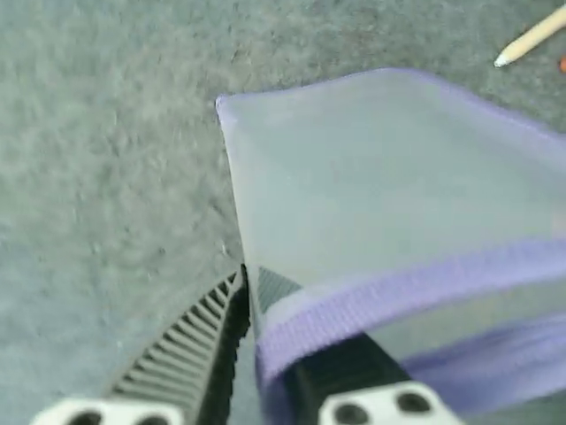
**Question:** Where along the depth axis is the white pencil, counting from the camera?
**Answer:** 10.7 inches.

